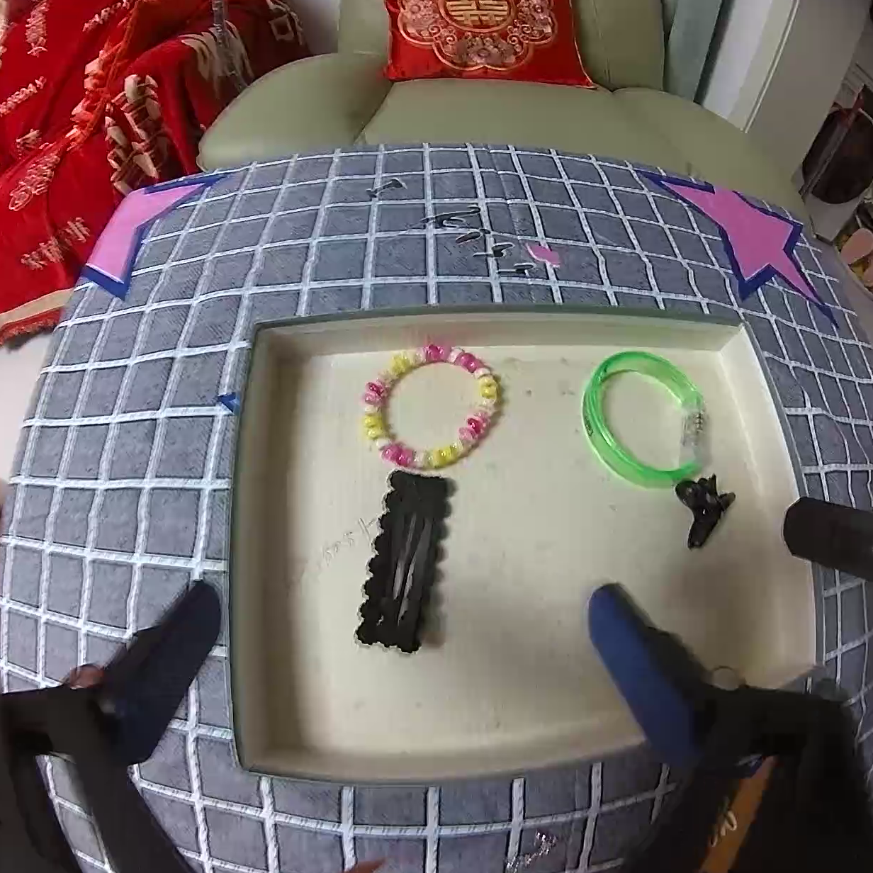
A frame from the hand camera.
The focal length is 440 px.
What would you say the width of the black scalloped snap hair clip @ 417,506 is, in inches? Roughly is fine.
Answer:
1in
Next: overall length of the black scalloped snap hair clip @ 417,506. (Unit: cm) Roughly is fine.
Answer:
8cm
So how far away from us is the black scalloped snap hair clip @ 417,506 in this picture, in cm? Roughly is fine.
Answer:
20cm
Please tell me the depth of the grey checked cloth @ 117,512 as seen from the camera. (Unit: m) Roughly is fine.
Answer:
0.21m
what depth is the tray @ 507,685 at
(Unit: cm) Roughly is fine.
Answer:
17cm
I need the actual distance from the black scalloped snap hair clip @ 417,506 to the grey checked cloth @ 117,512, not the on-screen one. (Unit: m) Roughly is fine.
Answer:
0.17m
